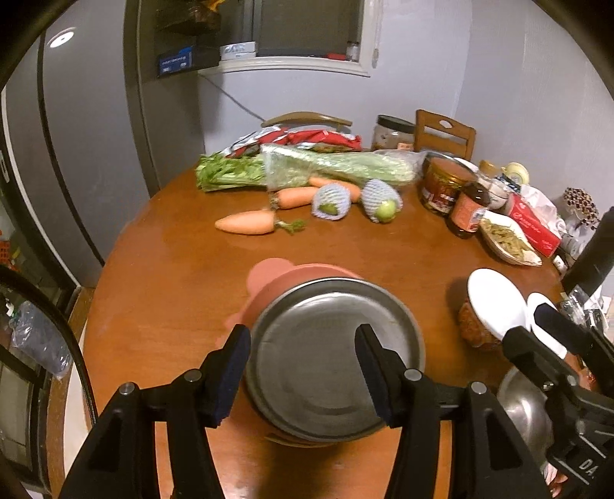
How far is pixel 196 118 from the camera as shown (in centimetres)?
98.6

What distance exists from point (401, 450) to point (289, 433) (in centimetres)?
11.6

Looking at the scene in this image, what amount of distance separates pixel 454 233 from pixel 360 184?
19.9 cm

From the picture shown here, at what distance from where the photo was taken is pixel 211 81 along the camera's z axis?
2.897 feet

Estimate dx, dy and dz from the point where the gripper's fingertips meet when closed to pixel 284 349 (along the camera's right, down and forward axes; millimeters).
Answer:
(-17, 33, 58)

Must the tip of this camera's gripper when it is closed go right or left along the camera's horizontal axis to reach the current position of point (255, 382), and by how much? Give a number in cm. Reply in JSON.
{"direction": "left", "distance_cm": 3.7}

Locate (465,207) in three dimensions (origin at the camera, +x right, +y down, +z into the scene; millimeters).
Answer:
(278, -104, 328)

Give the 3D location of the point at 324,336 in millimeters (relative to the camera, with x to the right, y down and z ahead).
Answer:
(16, 59, 195)

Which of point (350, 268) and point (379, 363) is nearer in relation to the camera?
point (379, 363)

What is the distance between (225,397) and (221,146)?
1.44m

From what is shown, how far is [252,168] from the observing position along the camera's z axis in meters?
0.37

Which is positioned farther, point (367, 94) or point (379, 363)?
point (367, 94)

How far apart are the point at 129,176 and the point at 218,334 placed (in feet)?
2.46

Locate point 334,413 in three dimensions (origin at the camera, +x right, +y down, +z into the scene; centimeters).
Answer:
(2.2, 10.6, 14.8)

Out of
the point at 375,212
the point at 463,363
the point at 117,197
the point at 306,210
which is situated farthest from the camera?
the point at 117,197

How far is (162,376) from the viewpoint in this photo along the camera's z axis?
0.599 feet

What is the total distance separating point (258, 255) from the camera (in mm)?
301

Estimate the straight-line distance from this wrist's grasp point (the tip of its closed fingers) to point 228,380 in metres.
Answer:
0.06

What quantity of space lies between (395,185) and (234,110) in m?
1.11

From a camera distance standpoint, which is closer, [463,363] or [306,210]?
[463,363]

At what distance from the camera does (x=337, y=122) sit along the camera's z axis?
3.647 feet

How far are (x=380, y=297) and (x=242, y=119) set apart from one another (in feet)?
4.27

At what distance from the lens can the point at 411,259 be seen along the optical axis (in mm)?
317

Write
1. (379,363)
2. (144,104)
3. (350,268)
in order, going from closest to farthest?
(379,363), (350,268), (144,104)

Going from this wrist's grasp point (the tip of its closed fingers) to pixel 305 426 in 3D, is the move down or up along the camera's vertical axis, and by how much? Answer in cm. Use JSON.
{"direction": "down", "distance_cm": 7.7}

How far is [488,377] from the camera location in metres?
0.19

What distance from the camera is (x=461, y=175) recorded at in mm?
349
